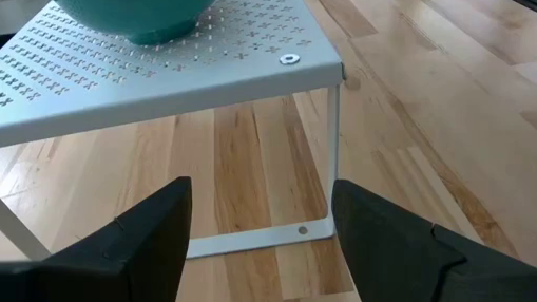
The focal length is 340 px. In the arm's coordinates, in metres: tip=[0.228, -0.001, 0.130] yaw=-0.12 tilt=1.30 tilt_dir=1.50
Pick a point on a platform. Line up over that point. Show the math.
Platform: pixel (262, 237)
Spot straight below the gripper: below the image
Gap right in the image ≈ -0.017 m
Gap up in the image ≈ 0.083 m
Image right, in the arm's axes = (cos(yaw), sin(yaw)) = (cos(-0.12), sin(-0.12)) = (0.993, -0.120)
Image up, in the arm's axes = (-sin(yaw), cos(yaw)) = (0.120, 0.993)
Move = gap right * image right + gap up * image up = -0.017 * (0.993, -0.120) + 0.083 * (0.120, 0.993) = (-0.007, 0.084) m
Target = tip + move = (0.228, -0.001) + (-0.007, 0.084) = (0.221, 0.083) m
Distance to move = sqrt((-0.007)^2 + 0.084^2) = 0.084 m
Lined up before the move (within 0.02 m)? 0.084 >= 0.02, so no
